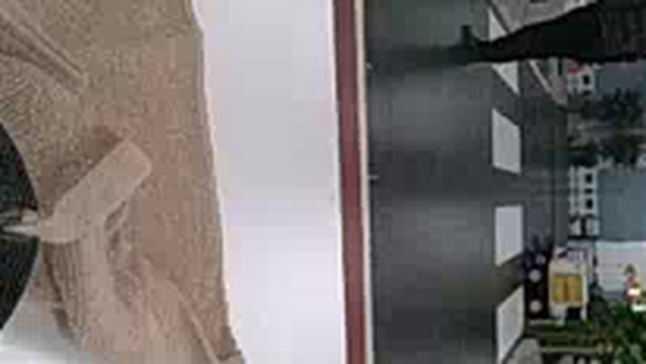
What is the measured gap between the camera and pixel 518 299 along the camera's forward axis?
7.884 metres

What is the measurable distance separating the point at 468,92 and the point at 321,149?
5.158 meters

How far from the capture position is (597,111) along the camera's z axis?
13.664 m

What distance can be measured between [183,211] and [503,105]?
7.115 metres

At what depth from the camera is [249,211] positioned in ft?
1.472

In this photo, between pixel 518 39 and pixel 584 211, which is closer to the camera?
pixel 518 39

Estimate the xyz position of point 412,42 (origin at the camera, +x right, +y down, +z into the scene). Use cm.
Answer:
(50.6, -80.5, 406.4)

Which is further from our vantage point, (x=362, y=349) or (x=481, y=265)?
(x=481, y=265)

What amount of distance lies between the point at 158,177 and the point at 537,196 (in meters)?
9.957

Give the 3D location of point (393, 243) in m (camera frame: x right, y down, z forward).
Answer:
(0.363, 0.326, 3.631)

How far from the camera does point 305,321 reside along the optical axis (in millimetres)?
522

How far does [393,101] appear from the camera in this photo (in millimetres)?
3690

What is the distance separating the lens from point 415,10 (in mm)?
4123

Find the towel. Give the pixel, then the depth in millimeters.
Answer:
[139,51], 342 millimeters

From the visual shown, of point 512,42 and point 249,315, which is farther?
point 512,42

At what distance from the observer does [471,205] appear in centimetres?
552.2

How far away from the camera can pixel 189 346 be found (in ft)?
1.165

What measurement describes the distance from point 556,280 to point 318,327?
8268 millimetres
